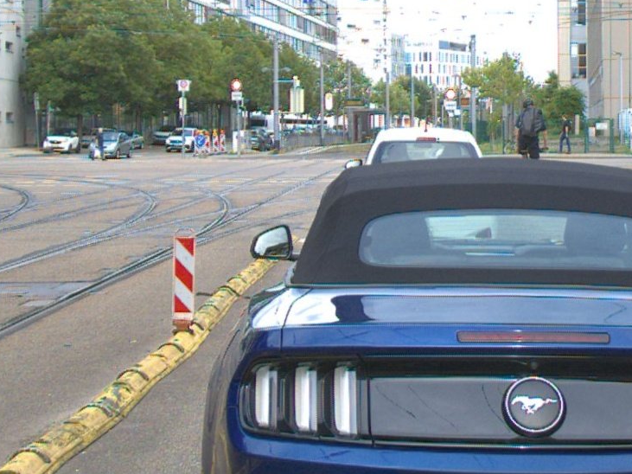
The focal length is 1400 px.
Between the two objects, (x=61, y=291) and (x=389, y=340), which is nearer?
(x=389, y=340)

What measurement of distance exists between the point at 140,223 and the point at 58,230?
5.59ft

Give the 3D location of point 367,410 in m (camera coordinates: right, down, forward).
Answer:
(0.13, 0.42, 3.63)

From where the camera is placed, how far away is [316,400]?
147 inches

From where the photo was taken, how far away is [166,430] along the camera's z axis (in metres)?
7.33

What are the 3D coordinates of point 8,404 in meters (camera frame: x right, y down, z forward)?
(-1.68, 0.87, 8.02)

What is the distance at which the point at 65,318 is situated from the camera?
11.4 metres

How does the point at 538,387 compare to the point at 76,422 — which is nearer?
the point at 538,387

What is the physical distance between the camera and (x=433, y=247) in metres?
5.14

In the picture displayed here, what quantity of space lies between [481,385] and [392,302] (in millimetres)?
679

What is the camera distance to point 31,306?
1243cm

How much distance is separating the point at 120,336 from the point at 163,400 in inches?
93.7

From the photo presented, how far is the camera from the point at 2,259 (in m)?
16.8

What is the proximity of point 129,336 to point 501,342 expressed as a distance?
7123 mm

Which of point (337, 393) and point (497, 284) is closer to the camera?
point (337, 393)

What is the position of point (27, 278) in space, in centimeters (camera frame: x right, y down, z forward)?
(-293, 38, 1476)

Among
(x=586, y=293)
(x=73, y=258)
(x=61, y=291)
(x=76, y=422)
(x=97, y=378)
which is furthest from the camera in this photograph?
(x=73, y=258)

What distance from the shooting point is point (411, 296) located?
13.2 ft

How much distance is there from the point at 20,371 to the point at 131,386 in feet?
4.16

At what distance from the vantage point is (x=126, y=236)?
20.1 metres

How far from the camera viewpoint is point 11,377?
8841 mm

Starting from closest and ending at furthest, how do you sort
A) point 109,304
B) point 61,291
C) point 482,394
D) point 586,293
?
point 482,394
point 586,293
point 109,304
point 61,291

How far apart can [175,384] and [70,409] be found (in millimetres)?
835
